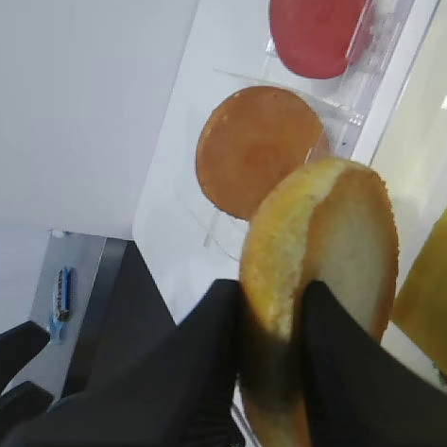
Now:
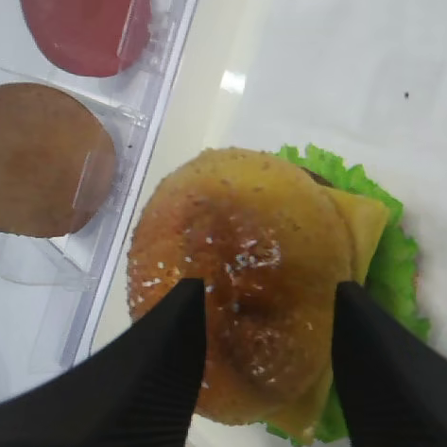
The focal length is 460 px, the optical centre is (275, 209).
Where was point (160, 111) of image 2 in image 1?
[377, 111]
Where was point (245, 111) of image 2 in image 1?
out of view
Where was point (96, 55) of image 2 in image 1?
[325, 58]
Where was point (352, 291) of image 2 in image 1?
on the gripper
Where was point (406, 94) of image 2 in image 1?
out of view
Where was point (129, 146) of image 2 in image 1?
[343, 143]
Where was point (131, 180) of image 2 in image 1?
hidden
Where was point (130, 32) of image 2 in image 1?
[358, 35]
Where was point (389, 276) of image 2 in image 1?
out of view
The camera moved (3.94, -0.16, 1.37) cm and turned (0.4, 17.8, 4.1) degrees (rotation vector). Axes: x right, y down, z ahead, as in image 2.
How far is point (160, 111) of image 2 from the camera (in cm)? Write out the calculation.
Same point in image 1: (377, 111)
Lens distortion: small
Corrected for the turn = (377, 111) rotated by (-0.4, -17.8, -4.1) degrees = (225, 114)
Disparity in x = 225 - 160 = 65 px
Pixels from centre = 225 - 275 = -50 px
Depth = (focal length * move right - pixels from centre * move ahead) / disparity = (460 * 3.94 - (-50) * 1.37) / 65 = (1812.4 - (-68.5)) / 65 = 1880.9 / 65 = 28.9 cm
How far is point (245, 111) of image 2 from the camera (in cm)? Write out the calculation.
Same point in image 1: out of view, so can't triangulate
Depth by eye ≈ 24.2 cm
